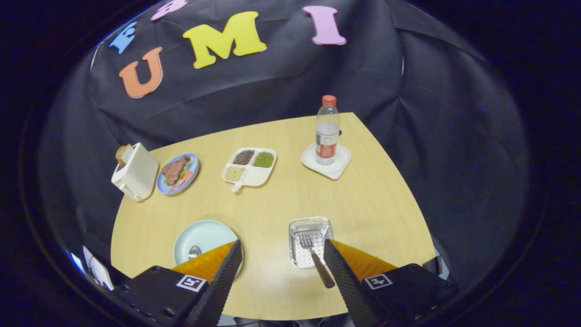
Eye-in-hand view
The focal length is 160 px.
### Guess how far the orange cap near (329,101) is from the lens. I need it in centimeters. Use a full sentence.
Looking through the camera, the orange cap near (329,101) is about 36.1 cm away.

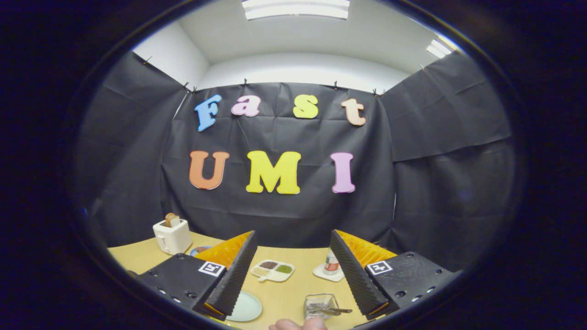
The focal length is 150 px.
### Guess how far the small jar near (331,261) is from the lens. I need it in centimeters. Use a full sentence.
Looking through the camera, the small jar near (331,261) is about 43.3 cm away.

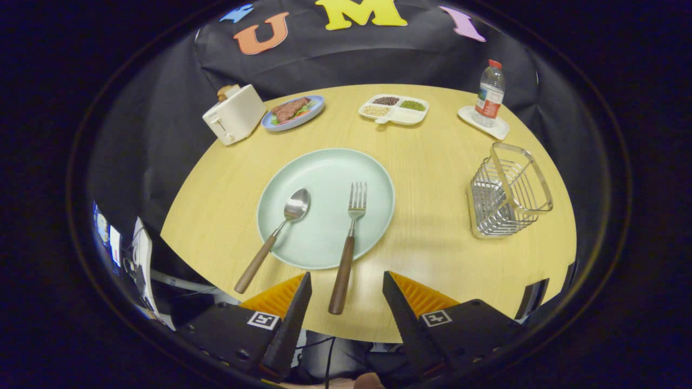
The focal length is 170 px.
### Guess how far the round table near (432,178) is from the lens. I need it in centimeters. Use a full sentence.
Looking through the camera, the round table near (432,178) is about 25.7 cm away.

